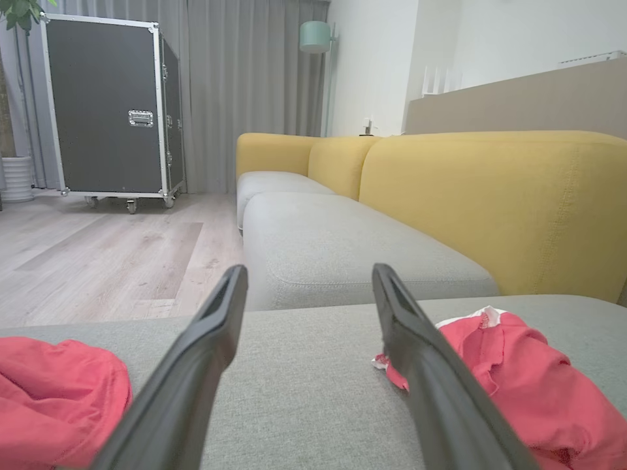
**Question:** Need the closer of the spot at (87,256) and the black wheeled case at pixel (108,104) to the camera.
**Answer:** the spot at (87,256)

**Question:** How far into the scene is the spot at (609,435), counting from the camera?
**Answer:** 0.21 metres

**Question:** What distance separates the spot at (113,190) from the camera?
**Answer:** 2.29 metres

